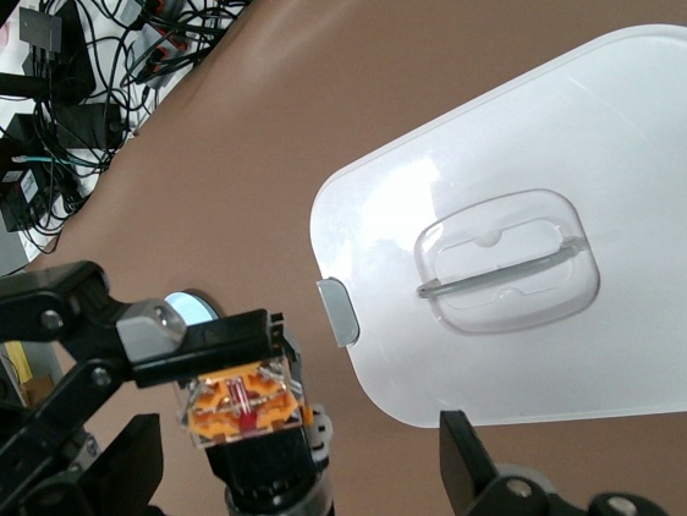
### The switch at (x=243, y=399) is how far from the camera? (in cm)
21.5 centimetres

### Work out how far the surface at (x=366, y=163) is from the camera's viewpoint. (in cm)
40.0 centimetres

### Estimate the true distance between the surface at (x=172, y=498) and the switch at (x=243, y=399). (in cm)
93.9 centimetres

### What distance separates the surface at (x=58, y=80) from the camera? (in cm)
91.9 centimetres

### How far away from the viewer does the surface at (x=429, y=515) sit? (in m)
0.619 metres

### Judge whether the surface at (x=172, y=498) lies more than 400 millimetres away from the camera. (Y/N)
Y

